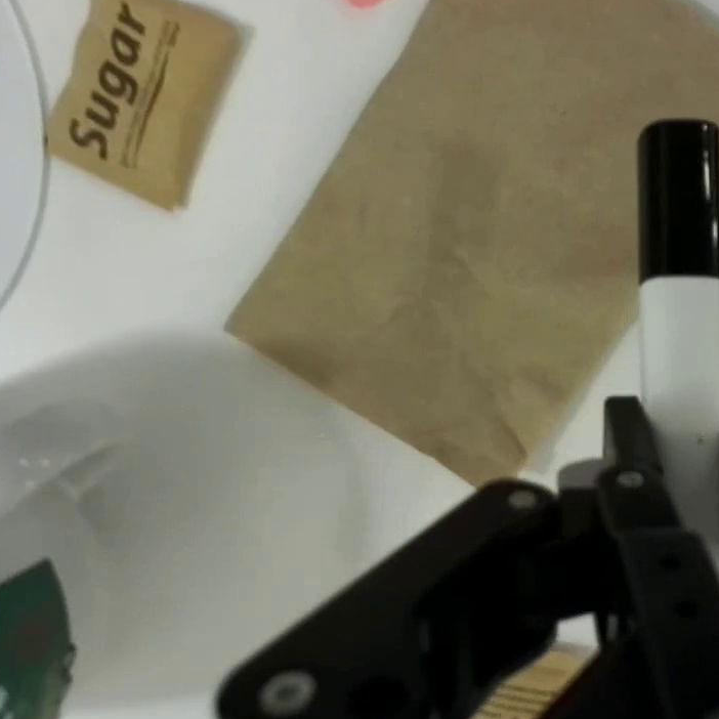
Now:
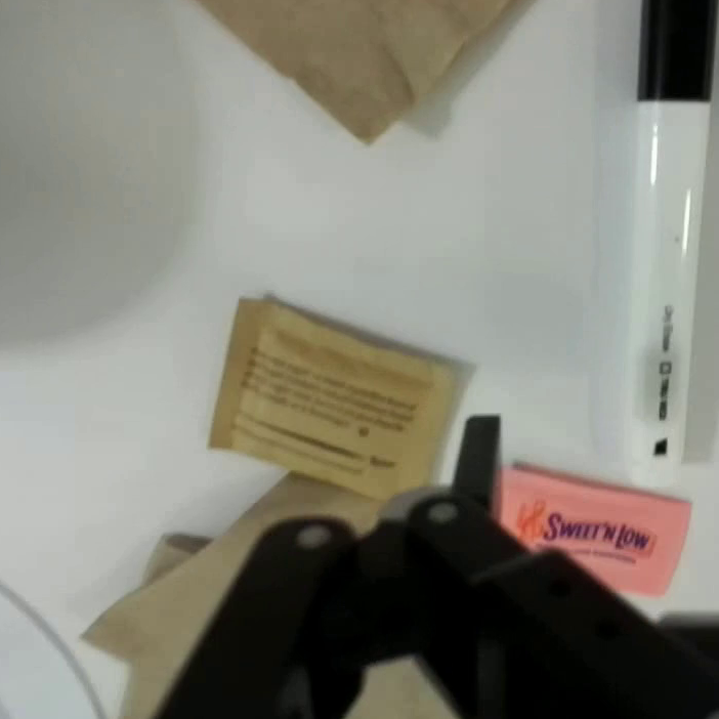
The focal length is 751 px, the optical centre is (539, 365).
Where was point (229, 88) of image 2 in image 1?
[380, 468]
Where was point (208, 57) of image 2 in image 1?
[363, 449]
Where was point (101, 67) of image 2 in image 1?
[286, 469]
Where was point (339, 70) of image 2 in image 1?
[462, 445]
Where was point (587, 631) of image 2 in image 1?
on the gripper
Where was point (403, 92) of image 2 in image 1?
[511, 452]
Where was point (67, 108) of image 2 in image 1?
[263, 502]
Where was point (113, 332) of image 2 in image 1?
hidden
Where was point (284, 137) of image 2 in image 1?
[424, 496]
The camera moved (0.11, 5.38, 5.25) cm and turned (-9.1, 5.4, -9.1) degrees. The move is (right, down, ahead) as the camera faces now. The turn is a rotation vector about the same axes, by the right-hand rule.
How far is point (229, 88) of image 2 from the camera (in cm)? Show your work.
Same point in image 1: (380, 468)
Lens distortion: small
With the camera's turn undone = (380, 468) rotated by (9.1, -5.4, 9.1) degrees = (301, 317)
Shift in y = 317 - 88 = 229 px
Pixels from centre = 317 - 365 = -48 px
Depth = (focal length * move down - pixels from centre * move ahead) / shift = (751 * 5.38 - (-48) * 5.25) / 229 = (4040.38 - (-252)) / 229 = 4292.38 / 229 = 18.7 cm
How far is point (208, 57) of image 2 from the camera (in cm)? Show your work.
Same point in image 1: (363, 449)
Lens distortion: small
With the camera's turn undone = (363, 449) rotated by (9.1, -5.4, 9.1) degrees = (285, 295)
Shift in y = 295 - 57 = 238 px
Pixels from centre = 295 - 365 = -70 px
Depth = (focal length * move down - pixels from centre * move ahead) / shift = (751 * 5.38 - (-70) * 5.25) / 238 = (4040.38 - (-367.5)) / 238 = 4407.88 / 238 = 18.5 cm
